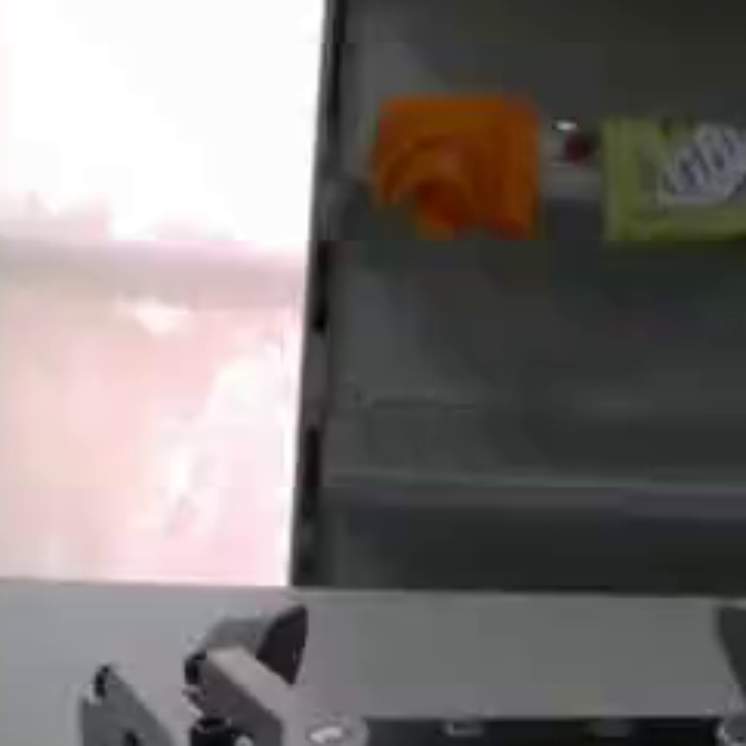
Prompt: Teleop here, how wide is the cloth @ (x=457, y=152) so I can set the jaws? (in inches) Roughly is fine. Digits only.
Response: 7

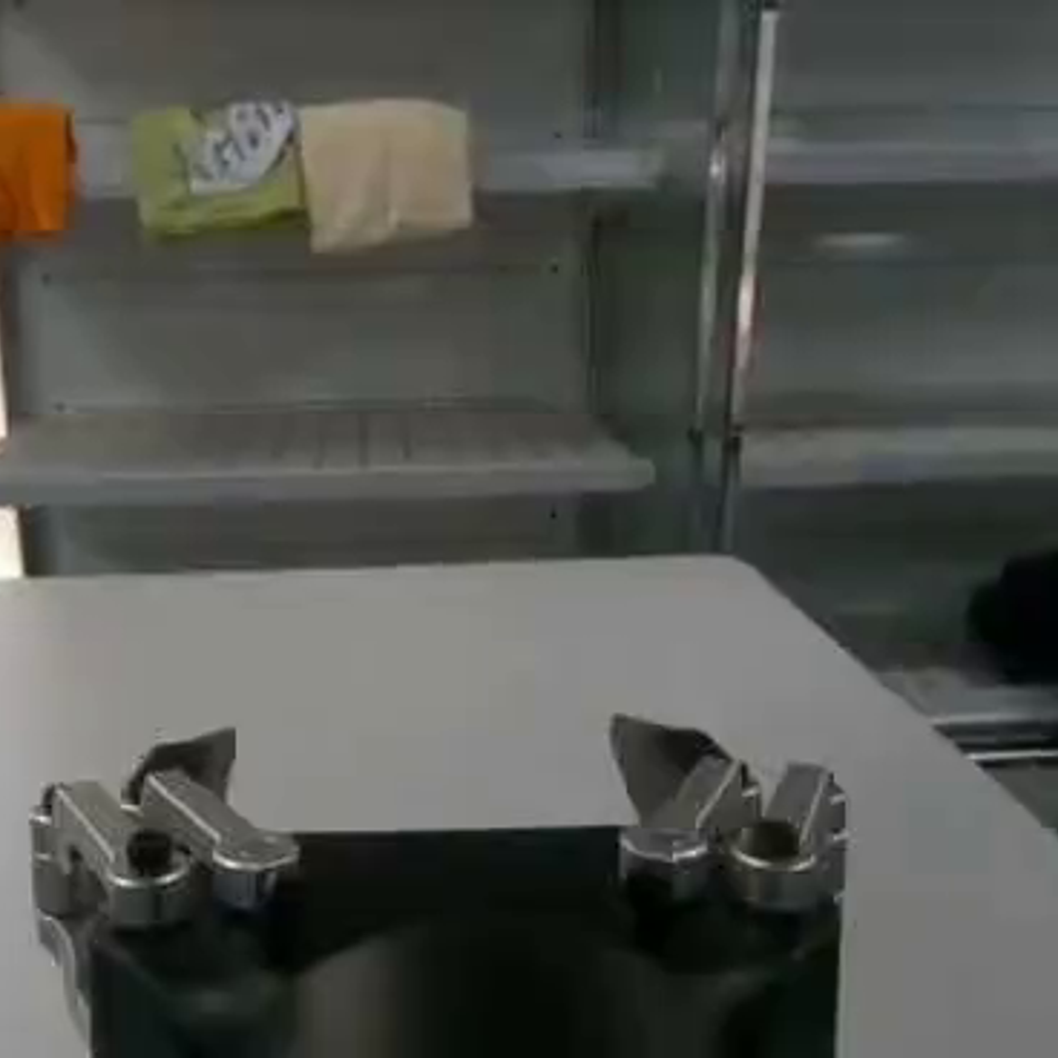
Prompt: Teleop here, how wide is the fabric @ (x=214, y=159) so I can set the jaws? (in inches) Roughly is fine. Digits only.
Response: 7

